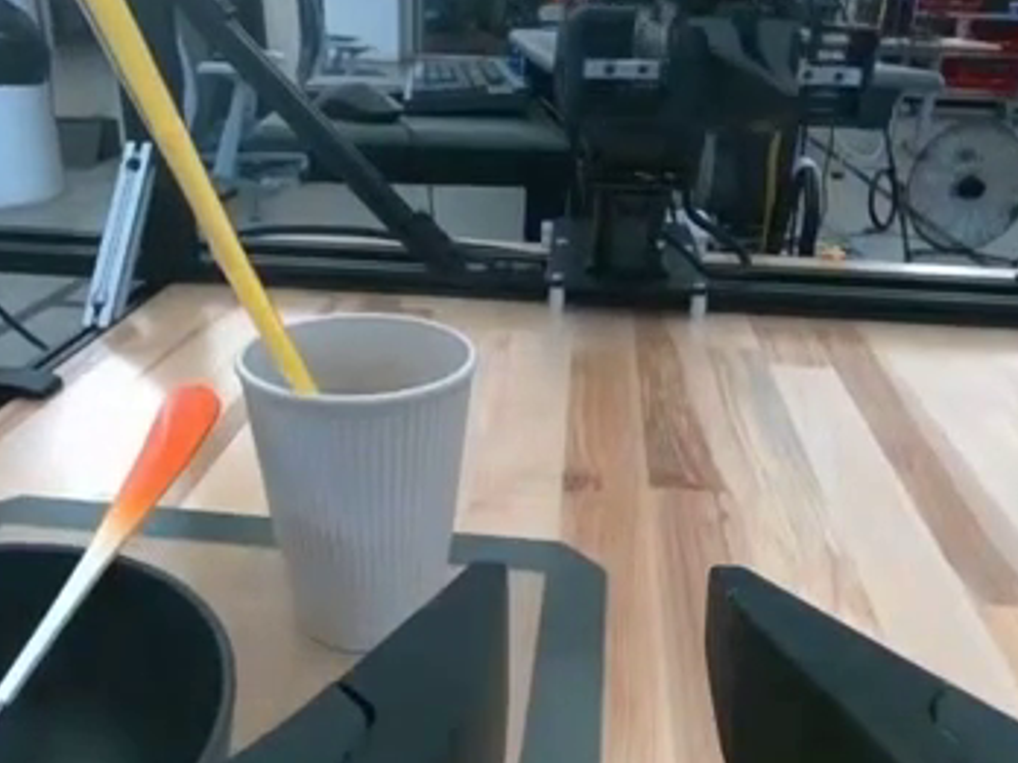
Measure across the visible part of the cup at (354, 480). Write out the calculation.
Actual size: about 6.6 cm
Edge pixels: (270, 500), (461, 456)
Apparent size = sqrt((461 - 270)^2 + (500 - 456)^2) = 196 px
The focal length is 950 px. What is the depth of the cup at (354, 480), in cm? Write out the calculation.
Depth = focal length * actual size / apparent size = 950 * 6.6 / 196 = 32.0 cm
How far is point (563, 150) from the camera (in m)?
1.103
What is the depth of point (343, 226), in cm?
84.4
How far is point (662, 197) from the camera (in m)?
0.709
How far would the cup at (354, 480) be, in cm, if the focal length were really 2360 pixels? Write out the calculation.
Depth = focal length * actual size / apparent size = 2360 * 6.6 / 196 = 79.5 cm
